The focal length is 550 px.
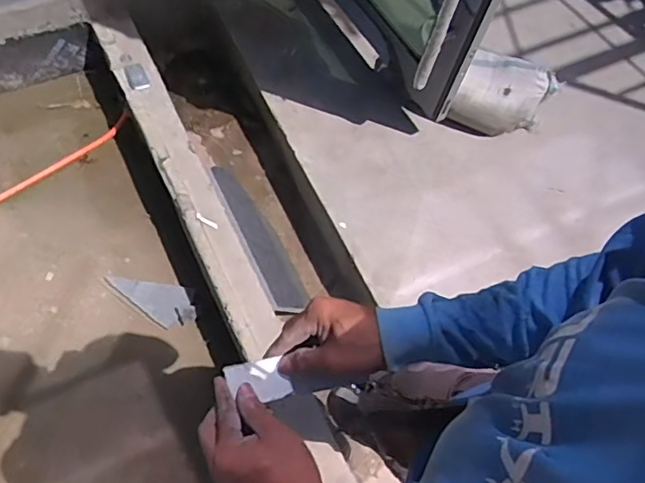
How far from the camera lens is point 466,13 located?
1486mm

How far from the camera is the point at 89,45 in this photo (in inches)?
80.94

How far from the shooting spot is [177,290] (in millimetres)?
1761

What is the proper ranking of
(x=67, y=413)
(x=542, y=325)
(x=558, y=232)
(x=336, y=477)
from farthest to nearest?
1. (x=558, y=232)
2. (x=67, y=413)
3. (x=336, y=477)
4. (x=542, y=325)

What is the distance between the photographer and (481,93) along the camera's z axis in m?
1.904

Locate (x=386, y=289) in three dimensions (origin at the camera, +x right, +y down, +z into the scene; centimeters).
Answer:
(19.8, 14.9, 169.2)

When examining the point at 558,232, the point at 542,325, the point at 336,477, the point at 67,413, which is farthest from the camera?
the point at 558,232

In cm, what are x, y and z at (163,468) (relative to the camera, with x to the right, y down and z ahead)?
(-45.4, 64.8, 157.0)

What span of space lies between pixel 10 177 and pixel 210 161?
0.697 meters

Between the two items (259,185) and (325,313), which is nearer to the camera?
(325,313)

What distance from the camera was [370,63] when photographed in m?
2.124

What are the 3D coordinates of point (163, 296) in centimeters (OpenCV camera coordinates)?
(-50.8, 17.5, 175.6)

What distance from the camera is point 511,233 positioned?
6.206 ft

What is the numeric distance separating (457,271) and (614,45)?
1.465 m

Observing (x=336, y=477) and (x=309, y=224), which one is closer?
(x=336, y=477)

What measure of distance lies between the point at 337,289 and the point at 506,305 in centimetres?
138.9

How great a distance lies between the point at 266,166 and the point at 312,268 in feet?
1.466

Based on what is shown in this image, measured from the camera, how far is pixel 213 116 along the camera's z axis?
216.2 cm

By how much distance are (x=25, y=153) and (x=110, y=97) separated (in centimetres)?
36.6

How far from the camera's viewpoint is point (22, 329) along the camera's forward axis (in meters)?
1.686

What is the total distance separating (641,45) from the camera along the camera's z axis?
2464 mm

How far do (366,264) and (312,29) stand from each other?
1.018 m

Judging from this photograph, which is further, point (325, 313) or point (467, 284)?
point (467, 284)
